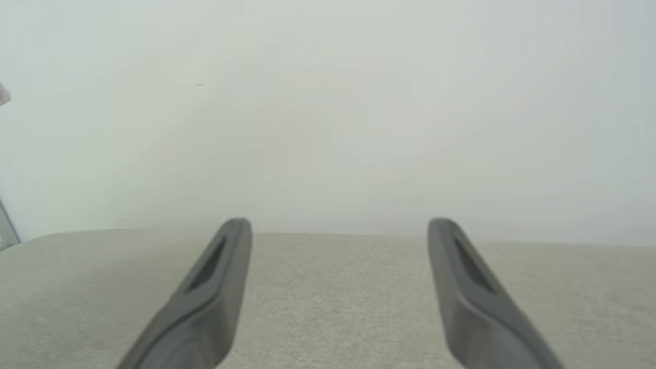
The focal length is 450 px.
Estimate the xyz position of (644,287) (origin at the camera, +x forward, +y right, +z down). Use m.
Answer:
(0.315, 0.232, 0.075)

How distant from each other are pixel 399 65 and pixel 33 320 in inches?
18.50

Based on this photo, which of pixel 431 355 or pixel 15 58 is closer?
pixel 431 355

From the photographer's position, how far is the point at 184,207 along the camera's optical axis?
0.759m

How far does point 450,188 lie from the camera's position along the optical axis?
579mm

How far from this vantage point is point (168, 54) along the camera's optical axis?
0.664m

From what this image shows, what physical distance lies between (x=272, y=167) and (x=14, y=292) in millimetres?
350

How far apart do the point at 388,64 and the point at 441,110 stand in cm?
8.5

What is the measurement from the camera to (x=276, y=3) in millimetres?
578

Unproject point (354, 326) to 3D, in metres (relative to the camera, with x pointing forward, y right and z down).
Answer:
(0.319, 0.019, 0.103)

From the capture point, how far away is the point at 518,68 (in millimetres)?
504

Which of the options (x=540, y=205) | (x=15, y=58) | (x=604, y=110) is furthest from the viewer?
(x=15, y=58)

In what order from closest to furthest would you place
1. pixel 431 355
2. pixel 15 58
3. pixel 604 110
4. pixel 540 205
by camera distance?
pixel 431 355, pixel 604 110, pixel 540 205, pixel 15 58

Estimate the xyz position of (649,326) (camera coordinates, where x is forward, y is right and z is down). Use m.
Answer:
(0.275, 0.207, 0.091)

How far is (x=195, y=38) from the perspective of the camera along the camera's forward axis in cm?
63.9

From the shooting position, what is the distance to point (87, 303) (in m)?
0.415

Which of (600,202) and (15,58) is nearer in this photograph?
(600,202)

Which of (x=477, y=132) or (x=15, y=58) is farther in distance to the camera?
(x=15, y=58)

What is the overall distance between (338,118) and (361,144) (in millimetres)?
46

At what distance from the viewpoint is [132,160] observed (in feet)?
2.512

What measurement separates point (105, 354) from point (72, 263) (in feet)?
0.737

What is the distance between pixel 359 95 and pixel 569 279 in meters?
0.339

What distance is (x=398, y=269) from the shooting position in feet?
1.276
